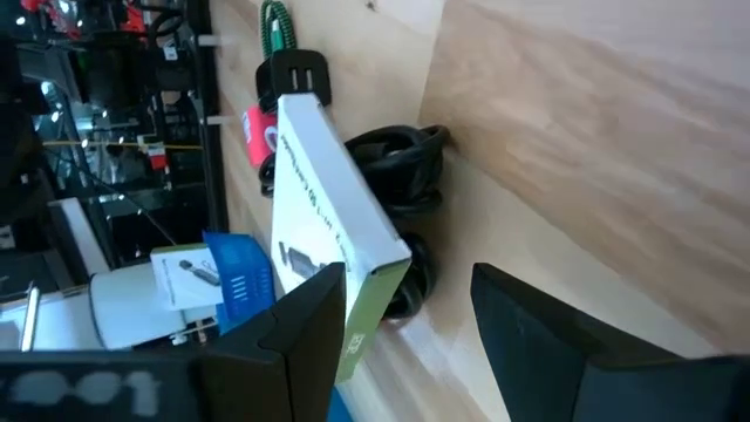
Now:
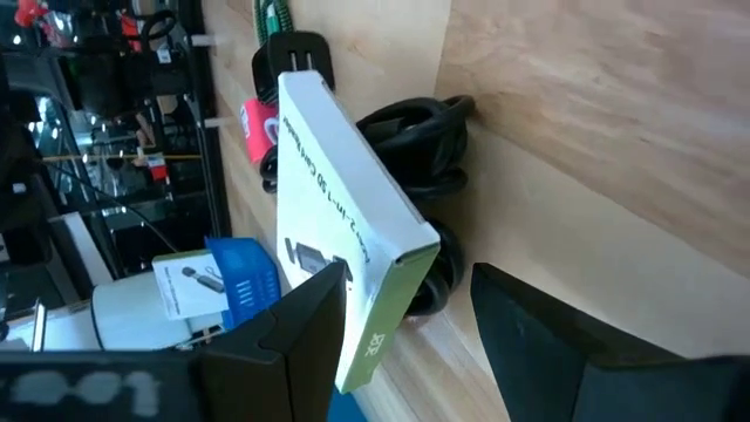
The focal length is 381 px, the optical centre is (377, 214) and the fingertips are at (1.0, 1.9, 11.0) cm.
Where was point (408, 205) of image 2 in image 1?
[385, 223]
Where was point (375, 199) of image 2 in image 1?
[357, 217]
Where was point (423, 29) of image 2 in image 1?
[411, 63]
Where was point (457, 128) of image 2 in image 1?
[434, 155]
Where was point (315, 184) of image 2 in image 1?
[307, 198]
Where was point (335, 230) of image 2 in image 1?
[323, 239]
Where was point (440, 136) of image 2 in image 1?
[418, 163]
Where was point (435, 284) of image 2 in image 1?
[409, 291]
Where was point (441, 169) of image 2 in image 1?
[418, 191]
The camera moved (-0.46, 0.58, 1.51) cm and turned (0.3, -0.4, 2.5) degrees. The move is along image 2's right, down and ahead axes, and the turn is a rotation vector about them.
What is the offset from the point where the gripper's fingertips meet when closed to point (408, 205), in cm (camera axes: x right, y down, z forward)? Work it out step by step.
Same point in image 1: (385, 223)
Lens distortion: small
Corrected for the turn = (385, 223) rotated by (-0.3, 0.4, -2.5) degrees = (388, 225)
Parallax in x = 388 − 408 = -20 px
Pixels from centre = 388 − 377 = 11 px
Depth = (focal length × move right − pixels from centre × move ahead) / parallax = (381 × (-0.46) − 11 × 1.51) / (-20) = (-175.26 − 16.61) / (-20) = -191.87 / (-20) = 9.6 cm
Right of the camera = (x − centre x) × depth / focal length = (408 − 377) × 9.6 / 381 = 0.8 cm
Down from the camera = (y − centre y) × depth / focal length = (205 − 214) × 9.6 / 381 = -0.2 cm
Offset = (right, down, depth) − fingertips = (0.8, -0.2, 9.6) − (1.0, 1.9, 11.0) = (-0.2, -2.1, -1.4) cm
Would closing now pinch that exact spot? no
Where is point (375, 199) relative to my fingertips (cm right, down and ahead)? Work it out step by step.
Same point in image 1: (357, 217)
Lens distortion: small
Corrected for the turn = (357, 217) rotated by (-0.3, 0.4, -2.5) degrees = (360, 220)
Parallax in y = 220 − 199 = 21 px
Pixels from centre = 220 − 214 = 6 px
Depth = (focal length × move down − pixels from centre × move ahead) / parallax = (381 × 0.58 − 6 × 1.51) / 21 = (220.98 − 9.06) / 21 = 211.92 / 21 = 10.1 cm
Right of the camera = (x − centre x) × depth / focal length = (375 − 377) × 10.1 / 381 = -0.1 cm
Down from the camera = (y − centre y) × depth / focal length = (199 − 214) × 10.1 / 381 = -0.4 cm
Offset = (right, down, depth) − fingertips = (-0.1, -0.4, 10.1) − (1.0, 1.9, 11.0) = (-1.1, -2.3, -0.9) cm
Would closing now pinch that exact spot? no
